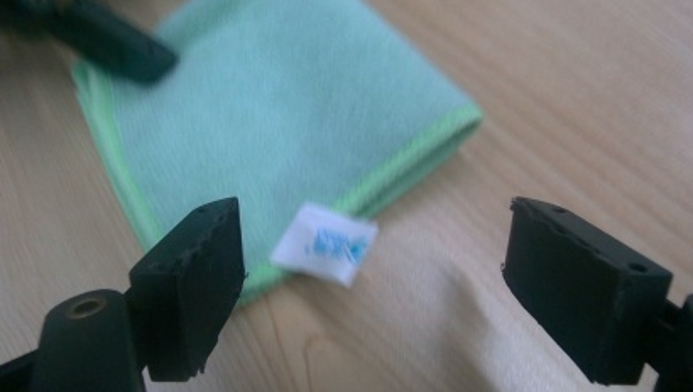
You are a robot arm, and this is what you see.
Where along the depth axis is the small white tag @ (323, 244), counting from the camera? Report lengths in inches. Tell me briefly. 5 in.
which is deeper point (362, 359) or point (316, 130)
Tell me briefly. Point (316, 130), by depth.
